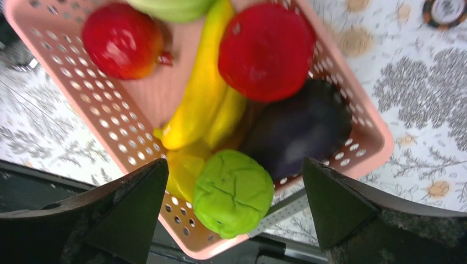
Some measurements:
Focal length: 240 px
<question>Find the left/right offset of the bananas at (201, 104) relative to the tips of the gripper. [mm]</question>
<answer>left by 30 mm</answer>
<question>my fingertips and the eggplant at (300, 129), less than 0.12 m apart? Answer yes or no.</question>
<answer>yes</answer>
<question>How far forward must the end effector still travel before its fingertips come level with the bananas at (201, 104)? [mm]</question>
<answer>about 73 mm</answer>
